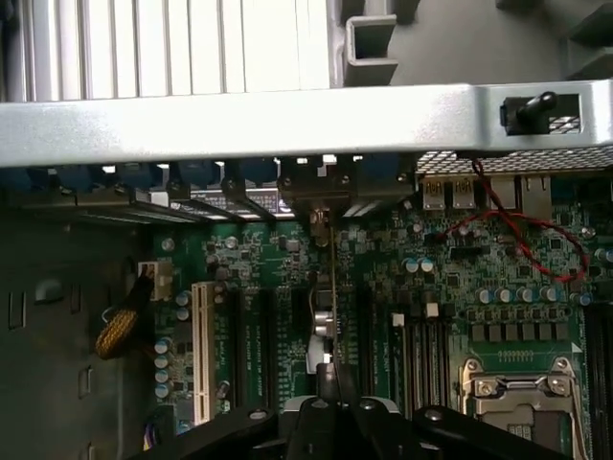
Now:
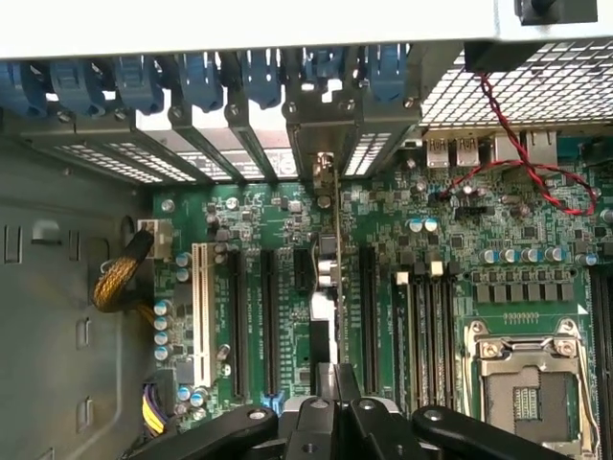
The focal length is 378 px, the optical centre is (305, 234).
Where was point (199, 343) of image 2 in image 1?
[199, 382]
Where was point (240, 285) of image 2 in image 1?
[240, 323]
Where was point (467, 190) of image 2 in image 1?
[463, 231]
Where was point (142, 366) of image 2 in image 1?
[143, 404]
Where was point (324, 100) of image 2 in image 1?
[319, 174]
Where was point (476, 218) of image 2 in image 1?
[472, 258]
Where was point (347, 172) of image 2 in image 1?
[344, 215]
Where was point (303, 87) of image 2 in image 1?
[298, 161]
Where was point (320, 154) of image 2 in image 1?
[316, 210]
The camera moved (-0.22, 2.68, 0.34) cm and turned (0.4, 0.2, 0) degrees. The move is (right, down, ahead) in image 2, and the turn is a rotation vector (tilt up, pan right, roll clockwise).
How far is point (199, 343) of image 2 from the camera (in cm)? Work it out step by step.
In image 1: (199, 382)
Lens distortion: small
With the camera's turn undone = (199, 382) rotated by (-0.4, -0.2, 0) degrees = (197, 385)
Disparity in y = 385 - 343 = 42 px
Pixels from centre = 385 - 234 = 151 px
Depth = (focal length * move down - pixels from centre * move ahead) / disparity = (378 * 2.68 - 151 * 0.34) / 42 = (1013.04 - 51.34) / 42 = 961.7 / 42 = 22.9 cm
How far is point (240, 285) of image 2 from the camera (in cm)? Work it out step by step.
In image 1: (240, 323)
Lens distortion: small
With the camera's turn undone = (240, 323) rotated by (-0.4, -0.2, 0) degrees = (239, 326)
Disparity in y = 326 - 285 = 41 px
Pixels from centre = 326 - 234 = 92 px
Depth = (focal length * move down - pixels from centre * move ahead) / disparity = (378 * 2.68 - 92 * 0.34) / 41 = (1013.04 - 31.28) / 41 = 981.76 / 41 = 23.9 cm
